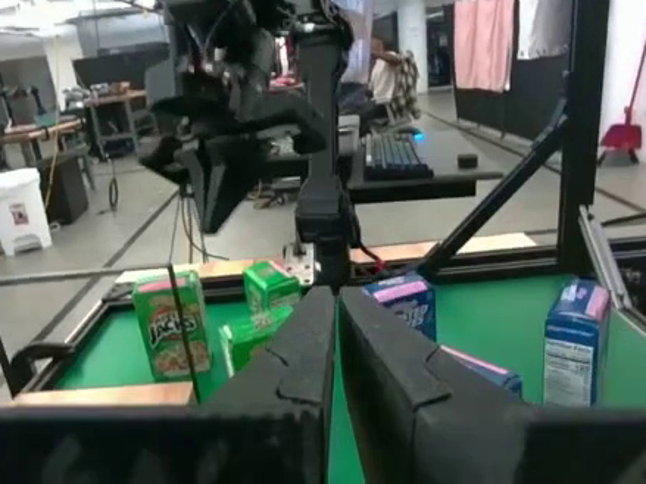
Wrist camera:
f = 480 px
- In this image, how far are the gripper's fingertips from the green box at (274, 287), in centimetres? Return JSON.
- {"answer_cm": 40.7}
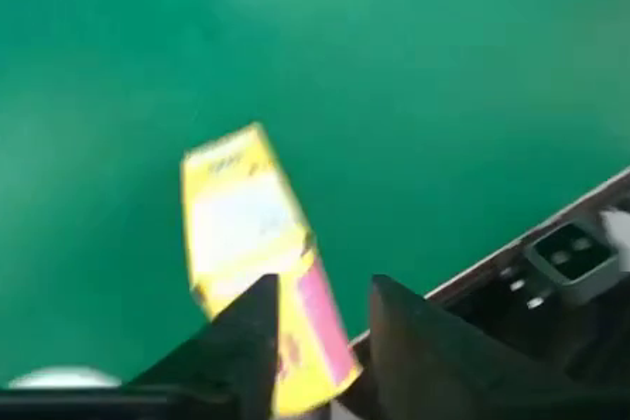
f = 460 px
- In this image, how far are the gripper's fingertips from the yellow cereal box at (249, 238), in centimetres? Return JSON.
- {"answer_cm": 6.5}
